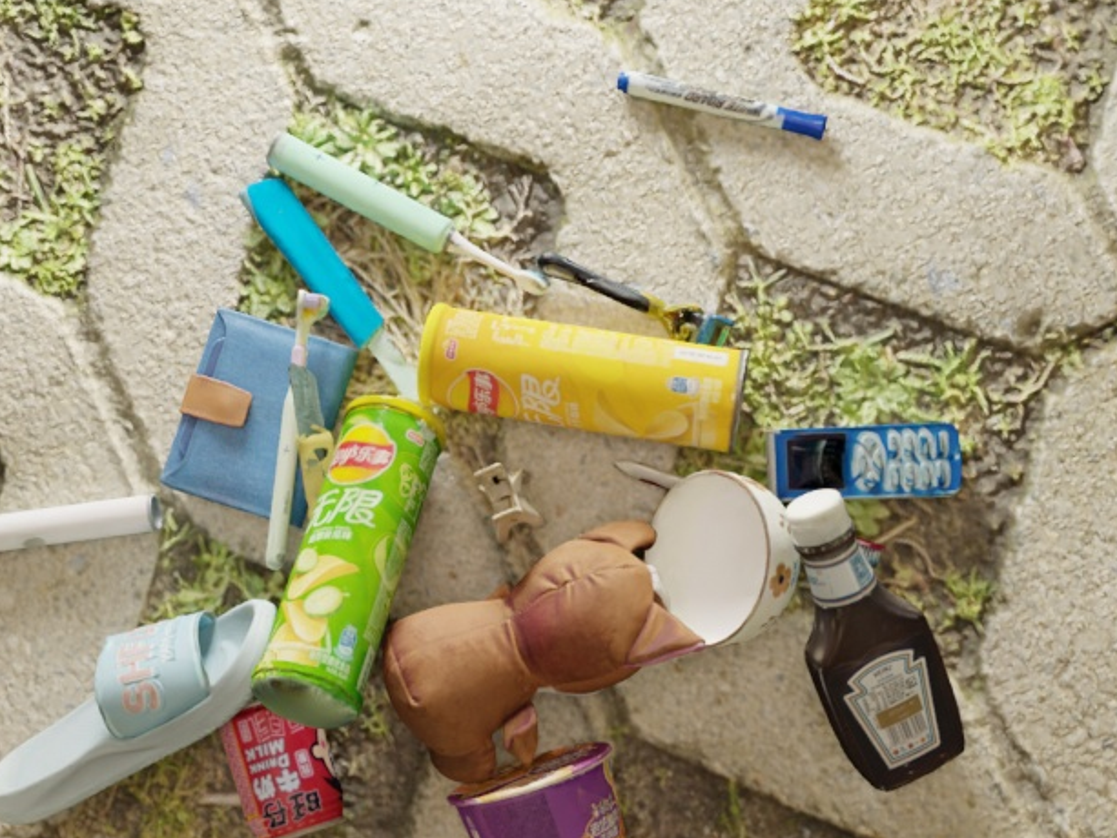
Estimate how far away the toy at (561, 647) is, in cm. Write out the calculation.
Opposite edges: (398, 716), (657, 594)
Physical size parallel to the image plane: about 18.4 cm
Apparent size = sqrt((657 - 398)^2 + (716 - 594)^2) = 286 px
Focal length: about 1670 px
Distance = focal length * physical size / apparent size = 1670 * 18.4 / 286 = 107.4 cm
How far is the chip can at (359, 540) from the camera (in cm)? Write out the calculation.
Opposite edges: (403, 397), (300, 723)
Physical size parallel to the image plane: about 22.0 cm
Apparent size = sqrt((403 - 300)^2 + (723 - 397)^2) = 342 px
Distance = focal length * physical size / apparent size = 1670 * 22.0 / 342 = 107.4 cm
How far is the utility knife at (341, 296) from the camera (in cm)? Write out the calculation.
Opposite edges: (255, 182), (418, 397)
Physical size parallel to the image plane: about 18.8 cm
Apparent size = sqrt((418 - 255)^2 + (397 - 182)^2) = 270 px
Distance = focal length * physical size / apparent size = 1670 * 18.8 / 270 = 116.3 cm
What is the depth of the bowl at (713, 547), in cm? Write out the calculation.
Opposite edges: (715, 469), (715, 645)
Physical size parallel to the image plane: about 11.3 cm
Apparent size = 645 - 469 = 176 px
Distance = focal length * physical size / apparent size = 1670 * 11.3 / 176 = 107.2 cm
